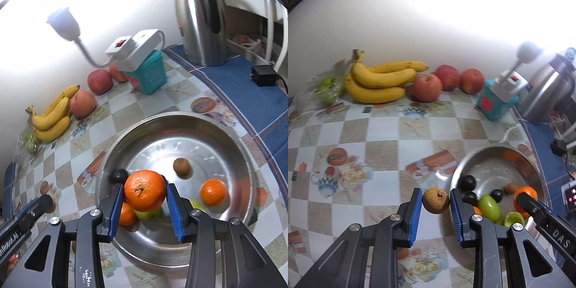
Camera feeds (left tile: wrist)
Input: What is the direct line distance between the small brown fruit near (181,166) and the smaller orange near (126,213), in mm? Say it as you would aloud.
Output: One hundred one millimetres.
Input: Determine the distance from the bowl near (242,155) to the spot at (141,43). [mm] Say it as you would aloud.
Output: Two hundred forty-seven millimetres.
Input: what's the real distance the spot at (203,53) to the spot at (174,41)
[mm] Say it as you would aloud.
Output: One hundred seventy-three millimetres.
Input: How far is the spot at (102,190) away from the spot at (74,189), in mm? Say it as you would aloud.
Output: One hundred one millimetres.
